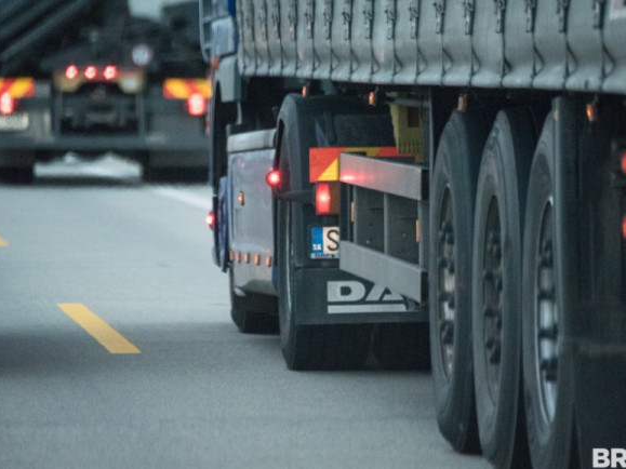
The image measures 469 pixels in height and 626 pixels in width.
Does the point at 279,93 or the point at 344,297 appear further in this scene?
the point at 279,93

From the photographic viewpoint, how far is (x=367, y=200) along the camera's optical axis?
2051 cm

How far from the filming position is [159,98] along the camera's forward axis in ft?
198

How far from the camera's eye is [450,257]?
1673 centimetres

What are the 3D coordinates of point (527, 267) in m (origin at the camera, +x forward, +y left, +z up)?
(14.08, -0.67, -0.10)

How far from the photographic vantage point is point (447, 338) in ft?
55.6

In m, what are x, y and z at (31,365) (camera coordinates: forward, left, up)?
(21.82, 1.37, -0.64)

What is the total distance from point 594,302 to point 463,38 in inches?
107

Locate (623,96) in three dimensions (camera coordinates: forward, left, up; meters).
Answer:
(12.31, -0.85, 0.38)

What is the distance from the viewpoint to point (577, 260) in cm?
1294

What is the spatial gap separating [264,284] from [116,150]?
1476 inches

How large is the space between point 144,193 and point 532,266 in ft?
146

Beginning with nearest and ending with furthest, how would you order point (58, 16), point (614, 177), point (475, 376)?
point (614, 177) < point (475, 376) < point (58, 16)

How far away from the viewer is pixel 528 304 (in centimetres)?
1419

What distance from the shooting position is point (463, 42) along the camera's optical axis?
15489 millimetres

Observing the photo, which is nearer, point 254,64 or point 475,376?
point 475,376

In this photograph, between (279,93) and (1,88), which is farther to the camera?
(1,88)

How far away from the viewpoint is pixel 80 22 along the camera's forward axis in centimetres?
5843

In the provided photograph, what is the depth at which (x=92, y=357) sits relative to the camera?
22.7 metres

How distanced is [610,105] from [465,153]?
3.23 m

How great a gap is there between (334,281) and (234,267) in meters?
3.87

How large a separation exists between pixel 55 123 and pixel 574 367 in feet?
154

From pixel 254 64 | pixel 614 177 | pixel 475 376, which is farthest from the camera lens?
pixel 254 64
